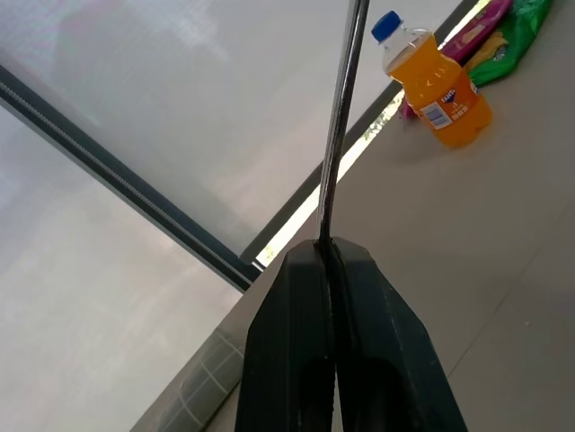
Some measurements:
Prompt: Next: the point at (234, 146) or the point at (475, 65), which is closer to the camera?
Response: The nearer one is the point at (475, 65).

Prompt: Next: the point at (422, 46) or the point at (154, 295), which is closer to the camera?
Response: The nearer one is the point at (422, 46).

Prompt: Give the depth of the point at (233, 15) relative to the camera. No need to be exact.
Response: That's 27 inches.

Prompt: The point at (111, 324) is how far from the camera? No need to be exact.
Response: It's about 28 inches away.

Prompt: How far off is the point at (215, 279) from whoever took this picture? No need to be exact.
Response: About 30 inches from the camera.

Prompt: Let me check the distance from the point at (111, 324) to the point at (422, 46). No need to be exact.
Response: Close to 28 inches.

